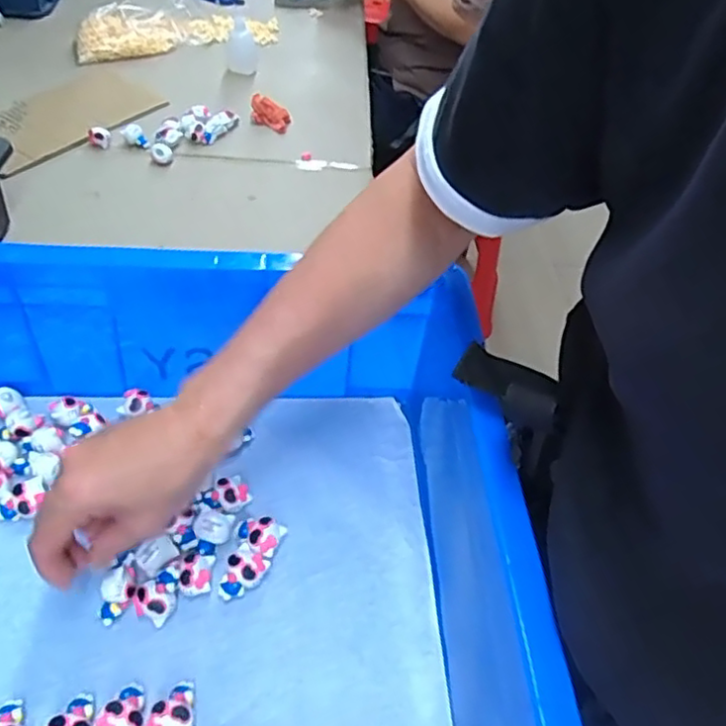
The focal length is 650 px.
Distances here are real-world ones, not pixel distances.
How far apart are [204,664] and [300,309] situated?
23.0 cm

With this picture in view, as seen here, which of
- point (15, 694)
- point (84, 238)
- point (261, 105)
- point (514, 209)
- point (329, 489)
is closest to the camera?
point (514, 209)

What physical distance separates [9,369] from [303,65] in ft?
2.28

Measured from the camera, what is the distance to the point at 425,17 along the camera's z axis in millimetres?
1099

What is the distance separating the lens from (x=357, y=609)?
1.451 ft

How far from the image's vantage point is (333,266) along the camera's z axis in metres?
0.39

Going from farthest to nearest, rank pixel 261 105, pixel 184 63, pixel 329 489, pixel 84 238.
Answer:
pixel 184 63, pixel 261 105, pixel 84 238, pixel 329 489

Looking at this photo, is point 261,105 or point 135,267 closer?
point 135,267

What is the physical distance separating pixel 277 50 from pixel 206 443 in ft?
2.79

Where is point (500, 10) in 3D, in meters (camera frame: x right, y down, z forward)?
(0.054, -0.140, 0.250)

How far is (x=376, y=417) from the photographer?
0.55 m

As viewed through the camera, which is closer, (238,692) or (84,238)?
(238,692)

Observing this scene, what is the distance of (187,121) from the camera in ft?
2.66

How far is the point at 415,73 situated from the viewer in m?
1.15

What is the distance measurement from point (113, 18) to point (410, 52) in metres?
0.50

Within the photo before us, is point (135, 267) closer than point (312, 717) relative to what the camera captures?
No

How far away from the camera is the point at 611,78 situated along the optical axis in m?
0.22

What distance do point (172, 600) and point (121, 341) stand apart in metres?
0.23

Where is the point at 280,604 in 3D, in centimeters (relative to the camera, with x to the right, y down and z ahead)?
(-5.6, 16.1, 43.9)

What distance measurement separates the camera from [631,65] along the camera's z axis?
0.686ft

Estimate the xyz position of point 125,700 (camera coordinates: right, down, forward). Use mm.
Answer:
(-138, 194, 380)

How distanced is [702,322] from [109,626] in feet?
1.28

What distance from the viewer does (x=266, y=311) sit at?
381 mm
